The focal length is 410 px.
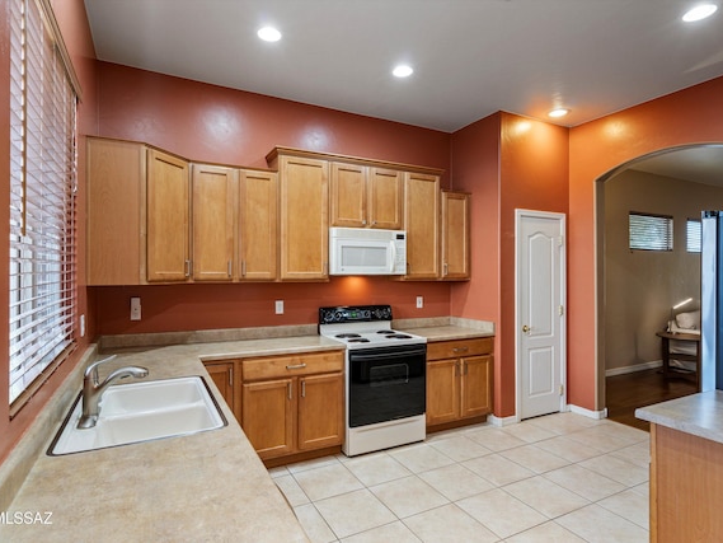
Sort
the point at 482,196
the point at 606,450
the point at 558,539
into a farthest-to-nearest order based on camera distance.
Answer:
1. the point at 482,196
2. the point at 606,450
3. the point at 558,539

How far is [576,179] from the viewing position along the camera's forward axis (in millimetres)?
4333

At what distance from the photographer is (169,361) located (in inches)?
103

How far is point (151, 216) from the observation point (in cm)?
263

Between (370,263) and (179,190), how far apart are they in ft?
5.39

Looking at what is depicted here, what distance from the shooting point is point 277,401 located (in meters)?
3.02

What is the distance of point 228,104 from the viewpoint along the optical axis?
3.40 meters

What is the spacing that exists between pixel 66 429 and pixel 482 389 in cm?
337

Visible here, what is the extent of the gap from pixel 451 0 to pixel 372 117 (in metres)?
1.78

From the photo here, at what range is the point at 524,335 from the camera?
13.4 feet

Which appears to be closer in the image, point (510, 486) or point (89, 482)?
point (89, 482)

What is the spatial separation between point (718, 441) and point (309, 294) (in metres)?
2.86

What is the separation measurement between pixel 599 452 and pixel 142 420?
345 cm

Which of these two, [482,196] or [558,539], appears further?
[482,196]

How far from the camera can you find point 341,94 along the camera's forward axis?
3.56 m

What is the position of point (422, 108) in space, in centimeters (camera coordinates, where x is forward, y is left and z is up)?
(390, -58, 155)

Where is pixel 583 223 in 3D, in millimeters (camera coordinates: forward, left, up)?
(4252, -2278, 495)

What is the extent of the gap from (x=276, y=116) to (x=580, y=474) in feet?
12.3

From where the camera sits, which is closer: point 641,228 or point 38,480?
point 38,480

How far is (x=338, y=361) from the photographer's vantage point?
324cm

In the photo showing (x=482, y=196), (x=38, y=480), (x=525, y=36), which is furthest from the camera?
(x=482, y=196)

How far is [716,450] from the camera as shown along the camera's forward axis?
158 cm

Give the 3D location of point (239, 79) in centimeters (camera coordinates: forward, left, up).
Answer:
(326, 99, 155)
